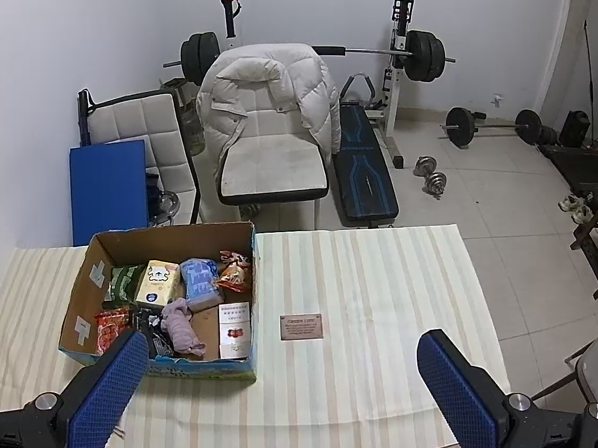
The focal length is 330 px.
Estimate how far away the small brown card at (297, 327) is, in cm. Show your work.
True size ≈ 7.5 cm
Opposite edges: (280, 328), (322, 326)
Size in pixels = sqrt((322 - 280)^2 + (328 - 326)^2) = 42 px
Depth = focal length * true size / size in pixels = 330 * 7.5 / 42 = 58.9 cm
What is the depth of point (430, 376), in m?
0.094
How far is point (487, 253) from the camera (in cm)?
148.9
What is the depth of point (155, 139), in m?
1.102
